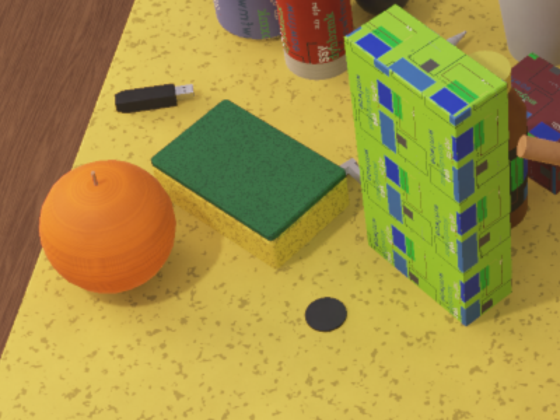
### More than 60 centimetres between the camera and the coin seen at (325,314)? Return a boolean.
true

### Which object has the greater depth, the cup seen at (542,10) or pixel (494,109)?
the cup seen at (542,10)

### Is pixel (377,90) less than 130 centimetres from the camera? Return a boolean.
true

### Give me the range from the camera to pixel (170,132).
111.7 centimetres

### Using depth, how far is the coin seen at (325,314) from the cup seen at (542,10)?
24.6 centimetres

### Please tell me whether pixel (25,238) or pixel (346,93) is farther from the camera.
pixel (25,238)

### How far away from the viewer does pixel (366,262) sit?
102.4 centimetres

